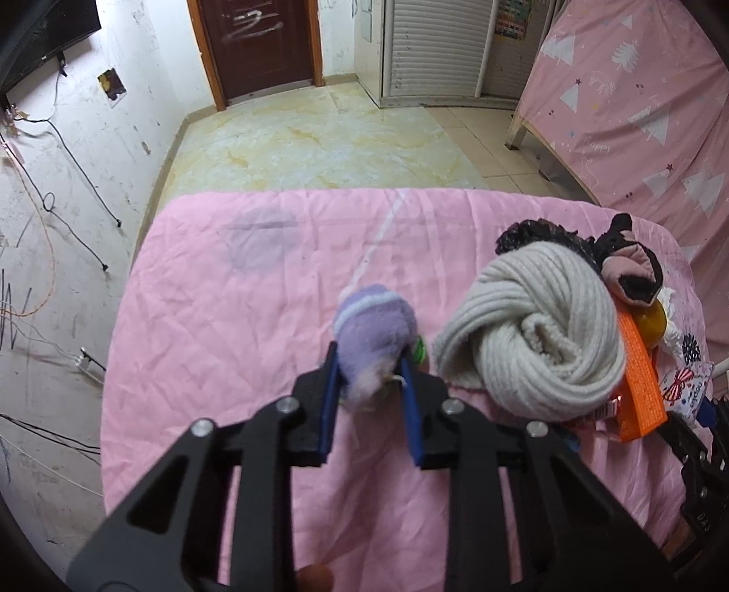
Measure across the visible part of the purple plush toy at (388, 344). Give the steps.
Actual span ~ 3.4 cm
Opposite edges: (337, 350), (417, 341)
Span in pixels = sqrt((417 - 337)**2 + (350 - 341)**2) = 81 px
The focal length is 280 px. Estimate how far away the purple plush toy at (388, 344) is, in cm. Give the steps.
Depth = focal length * actual span / span in pixels = 280 * 3.4 / 81 = 11.8 cm
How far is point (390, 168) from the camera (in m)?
1.31
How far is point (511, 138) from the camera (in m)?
1.40
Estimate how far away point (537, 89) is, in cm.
101.6
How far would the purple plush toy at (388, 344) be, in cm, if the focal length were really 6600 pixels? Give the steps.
Depth = focal length * actual span / span in pixels = 6600 * 3.4 / 81 = 277.0 cm
